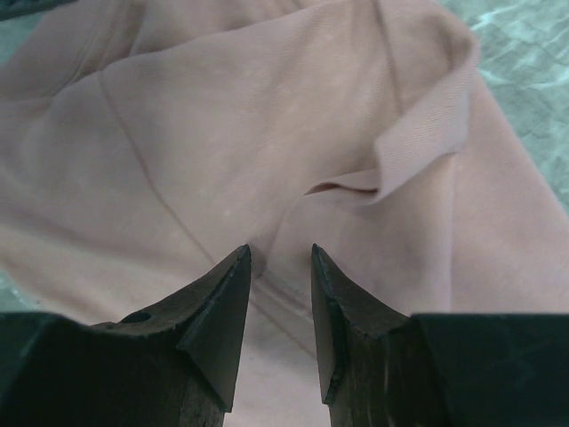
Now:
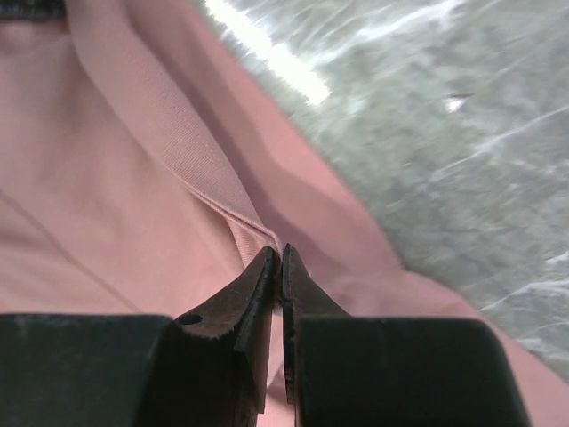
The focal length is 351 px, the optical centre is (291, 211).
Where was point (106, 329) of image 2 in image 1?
on the gripper
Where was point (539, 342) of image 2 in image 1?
out of view
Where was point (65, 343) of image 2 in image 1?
on the gripper
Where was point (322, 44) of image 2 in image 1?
out of view
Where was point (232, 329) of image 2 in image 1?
on the gripper
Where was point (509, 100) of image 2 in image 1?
out of view
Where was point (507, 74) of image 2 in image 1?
out of view
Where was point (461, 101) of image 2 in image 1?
out of view
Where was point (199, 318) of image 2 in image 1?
on the gripper
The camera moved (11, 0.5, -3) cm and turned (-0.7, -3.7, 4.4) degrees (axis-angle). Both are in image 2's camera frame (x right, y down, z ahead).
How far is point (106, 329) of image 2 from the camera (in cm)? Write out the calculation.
Match in image 1: it moves with the camera, so can't triangulate
Estimated depth ≈ 3.3 cm
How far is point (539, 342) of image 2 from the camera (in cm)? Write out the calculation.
Match in image 1: out of view, so can't triangulate
Estimated depth ≈ 18.7 cm
